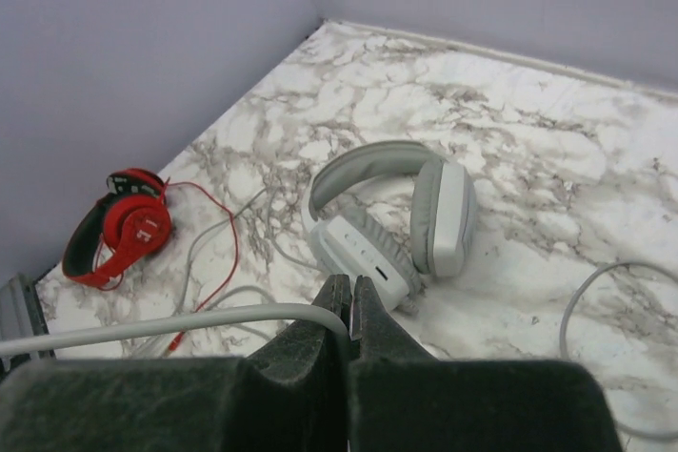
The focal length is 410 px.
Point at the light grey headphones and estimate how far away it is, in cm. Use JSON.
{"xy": [450, 219], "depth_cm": 35.0}
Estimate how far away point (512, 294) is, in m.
0.385
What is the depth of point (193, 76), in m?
0.754
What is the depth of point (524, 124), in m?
0.492
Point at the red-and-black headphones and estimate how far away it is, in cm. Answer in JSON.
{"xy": [120, 230], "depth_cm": 55.5}
